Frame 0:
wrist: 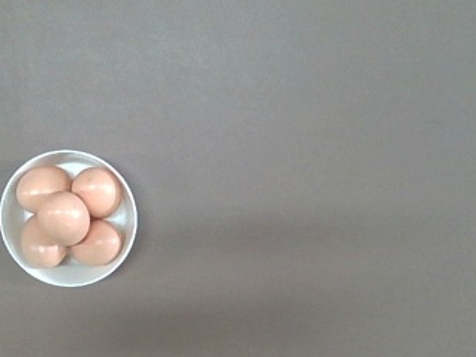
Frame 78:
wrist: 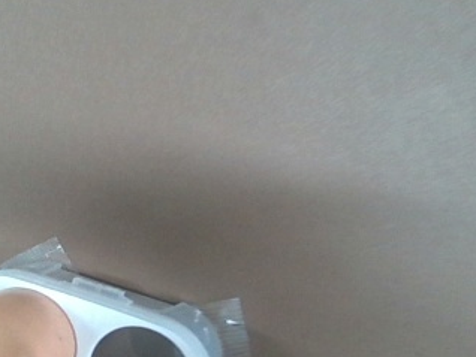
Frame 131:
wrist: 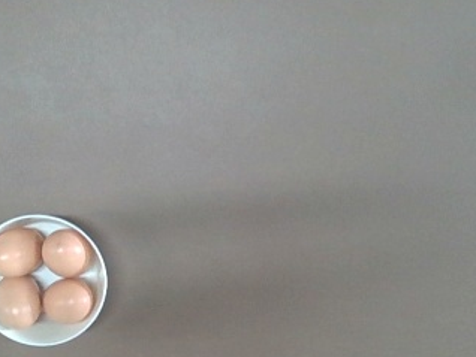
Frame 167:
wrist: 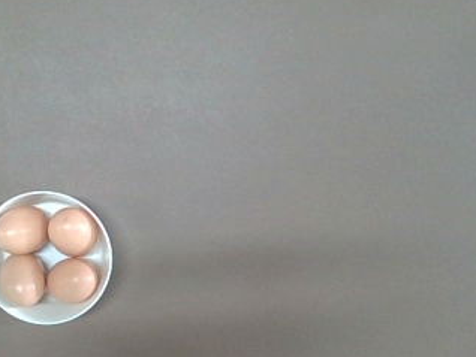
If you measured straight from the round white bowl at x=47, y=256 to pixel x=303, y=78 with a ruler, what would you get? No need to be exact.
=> 0.29 m
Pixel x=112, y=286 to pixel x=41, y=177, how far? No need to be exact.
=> 0.12 m
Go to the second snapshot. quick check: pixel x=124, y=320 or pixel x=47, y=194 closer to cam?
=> pixel x=124, y=320
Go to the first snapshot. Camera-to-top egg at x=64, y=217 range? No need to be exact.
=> 0.46 m
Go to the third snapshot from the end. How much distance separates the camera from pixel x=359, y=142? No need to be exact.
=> 0.22 m
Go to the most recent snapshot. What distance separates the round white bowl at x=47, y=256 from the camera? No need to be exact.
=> 0.51 m
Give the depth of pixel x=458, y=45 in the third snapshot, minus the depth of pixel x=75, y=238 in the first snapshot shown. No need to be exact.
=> 0.10 m
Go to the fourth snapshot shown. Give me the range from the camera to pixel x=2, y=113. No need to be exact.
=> 0.53 m
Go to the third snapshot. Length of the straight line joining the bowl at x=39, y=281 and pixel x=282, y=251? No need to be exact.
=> 0.23 m
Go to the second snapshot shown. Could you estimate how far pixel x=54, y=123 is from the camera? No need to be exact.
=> 0.23 m
